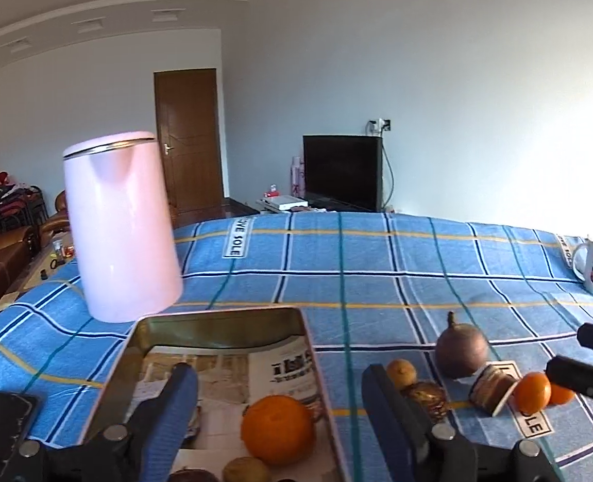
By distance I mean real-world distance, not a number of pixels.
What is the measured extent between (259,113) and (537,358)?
3407 millimetres

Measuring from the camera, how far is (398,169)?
1753 millimetres

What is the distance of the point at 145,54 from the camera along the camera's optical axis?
341.5 cm

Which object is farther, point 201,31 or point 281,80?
point 201,31

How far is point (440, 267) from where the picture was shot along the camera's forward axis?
43.9 cm

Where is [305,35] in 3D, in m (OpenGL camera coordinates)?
(0.097, 1.725, -2.227)

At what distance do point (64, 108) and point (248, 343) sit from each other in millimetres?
4437

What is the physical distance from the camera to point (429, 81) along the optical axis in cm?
140.7

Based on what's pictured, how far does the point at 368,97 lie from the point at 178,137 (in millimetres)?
3063

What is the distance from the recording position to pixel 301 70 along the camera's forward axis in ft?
7.877

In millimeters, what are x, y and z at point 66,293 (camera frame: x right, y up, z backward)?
(-320, -61, -349)

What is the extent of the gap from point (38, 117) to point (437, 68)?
4.341 meters

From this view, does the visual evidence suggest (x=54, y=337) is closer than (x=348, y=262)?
Yes

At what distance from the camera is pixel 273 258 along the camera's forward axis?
459 mm

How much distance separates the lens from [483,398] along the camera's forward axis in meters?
0.189

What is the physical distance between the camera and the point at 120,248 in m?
0.315

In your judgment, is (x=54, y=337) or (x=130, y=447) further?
(x=54, y=337)

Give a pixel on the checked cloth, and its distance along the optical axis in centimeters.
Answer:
(391,272), 43.2 centimeters
